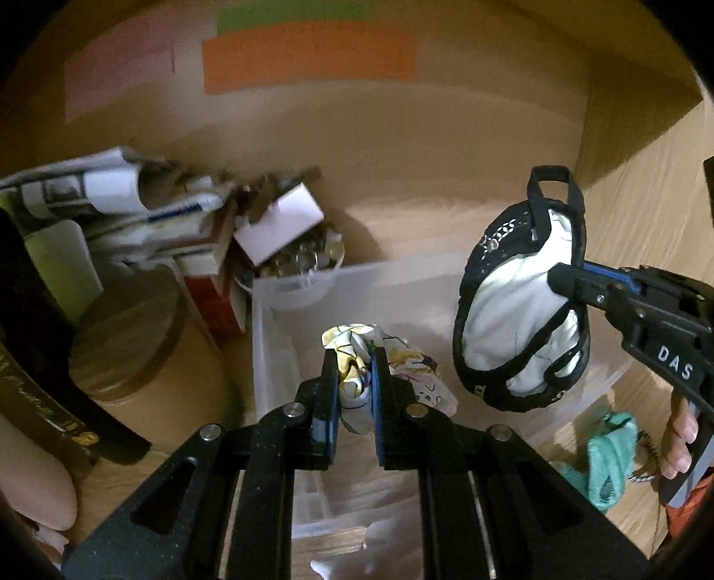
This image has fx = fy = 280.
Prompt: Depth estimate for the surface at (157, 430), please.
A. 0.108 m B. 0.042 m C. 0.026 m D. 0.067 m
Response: A. 0.108 m

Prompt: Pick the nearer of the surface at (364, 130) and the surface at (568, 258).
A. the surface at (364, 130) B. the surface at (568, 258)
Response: B. the surface at (568, 258)

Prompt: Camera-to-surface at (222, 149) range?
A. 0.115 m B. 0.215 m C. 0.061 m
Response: B. 0.215 m

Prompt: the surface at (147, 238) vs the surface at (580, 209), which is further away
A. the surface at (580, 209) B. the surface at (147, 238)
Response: B. the surface at (147, 238)

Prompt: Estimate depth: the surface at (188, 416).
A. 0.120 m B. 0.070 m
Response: A. 0.120 m

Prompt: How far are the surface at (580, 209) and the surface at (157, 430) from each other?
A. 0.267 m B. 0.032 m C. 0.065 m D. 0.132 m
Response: A. 0.267 m

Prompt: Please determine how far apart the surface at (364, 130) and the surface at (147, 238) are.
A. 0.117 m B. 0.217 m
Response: B. 0.217 m

